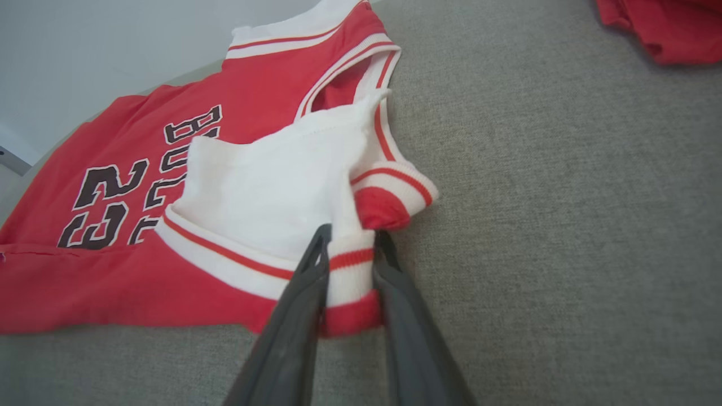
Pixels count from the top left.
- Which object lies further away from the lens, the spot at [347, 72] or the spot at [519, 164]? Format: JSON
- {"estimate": "spot at [347, 72]"}
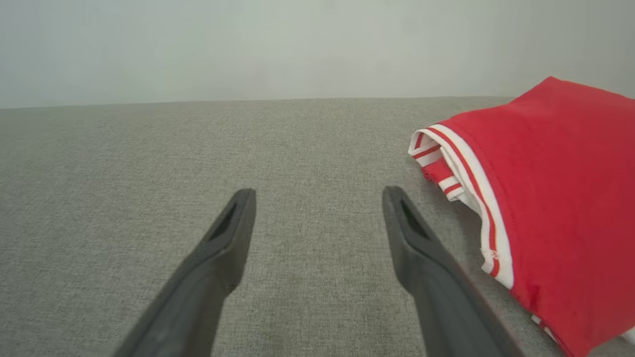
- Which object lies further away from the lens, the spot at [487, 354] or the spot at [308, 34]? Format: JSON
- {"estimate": "spot at [308, 34]"}
